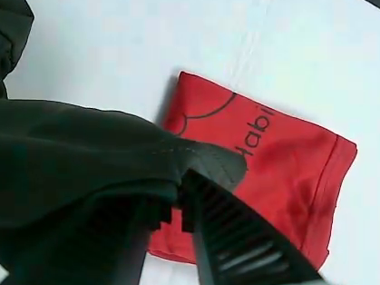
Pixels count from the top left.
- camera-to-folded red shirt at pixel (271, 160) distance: 33.9 centimeters
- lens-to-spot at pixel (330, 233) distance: 33.9 centimeters
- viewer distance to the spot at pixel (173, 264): 32.4 centimeters
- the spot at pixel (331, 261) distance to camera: 37.1 centimeters
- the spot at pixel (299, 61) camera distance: 37.9 centimeters
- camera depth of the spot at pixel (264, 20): 37.1 centimeters
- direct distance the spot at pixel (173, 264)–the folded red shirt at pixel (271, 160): 11.3 centimeters
